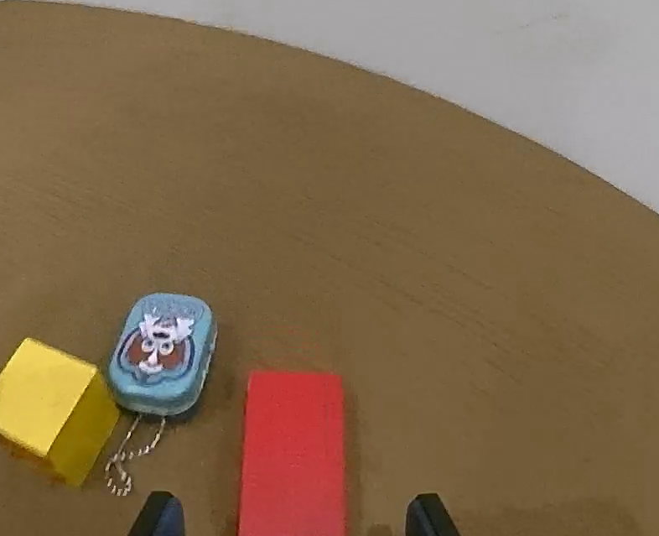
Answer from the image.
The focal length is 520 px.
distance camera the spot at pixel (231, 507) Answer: 14.6 cm
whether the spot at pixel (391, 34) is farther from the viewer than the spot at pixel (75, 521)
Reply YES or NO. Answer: YES
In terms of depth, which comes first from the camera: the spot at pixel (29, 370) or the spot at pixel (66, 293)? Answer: the spot at pixel (29, 370)
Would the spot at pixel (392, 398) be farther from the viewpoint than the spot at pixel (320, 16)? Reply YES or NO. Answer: NO
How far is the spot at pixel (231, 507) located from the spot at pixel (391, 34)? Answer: 31.4 cm
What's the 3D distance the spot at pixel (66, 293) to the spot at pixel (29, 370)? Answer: 6.2 cm
